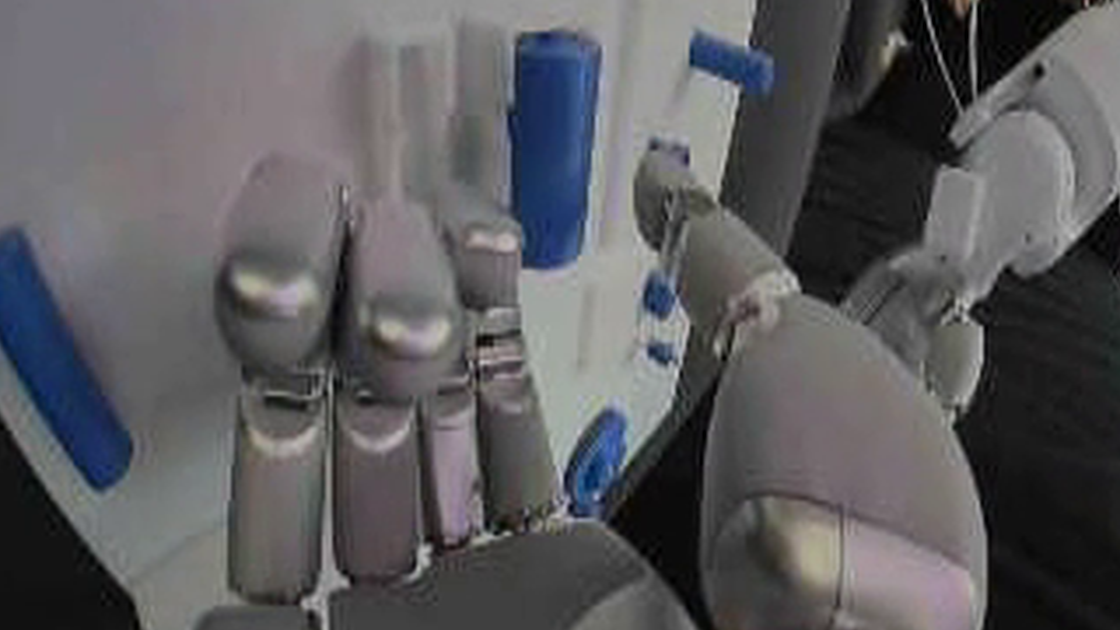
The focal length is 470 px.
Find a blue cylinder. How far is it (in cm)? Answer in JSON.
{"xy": [554, 141], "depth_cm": 13.7}
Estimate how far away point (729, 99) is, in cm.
30.8
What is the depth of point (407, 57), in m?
0.12
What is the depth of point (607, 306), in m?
0.26
